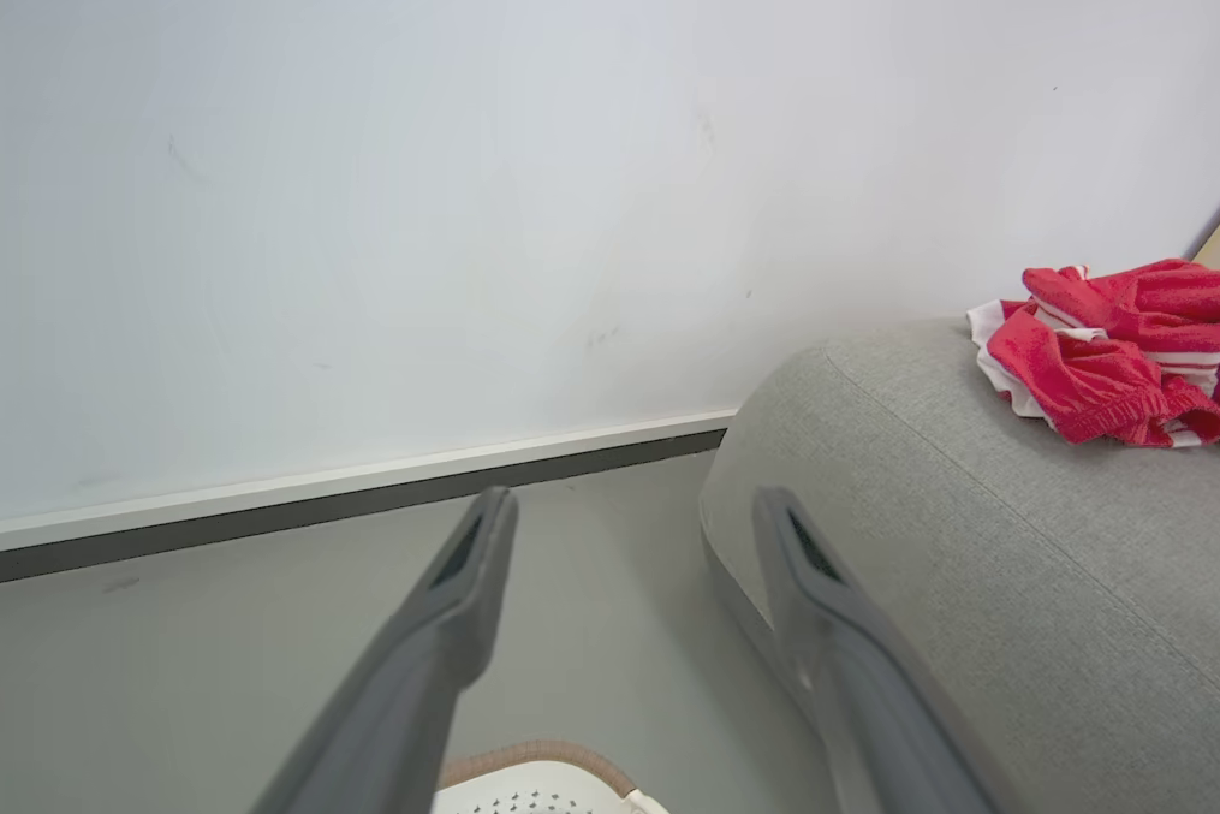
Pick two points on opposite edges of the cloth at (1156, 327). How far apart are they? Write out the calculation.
Actual span ≈ 13.0 cm
Edge pixels: (1148, 445), (1161, 261)
Span in pixels = √((1161 - 1148)² + (445 - 261)²) = 184 px
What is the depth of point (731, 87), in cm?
54.4
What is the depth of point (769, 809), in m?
0.513
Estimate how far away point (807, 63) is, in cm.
56.3
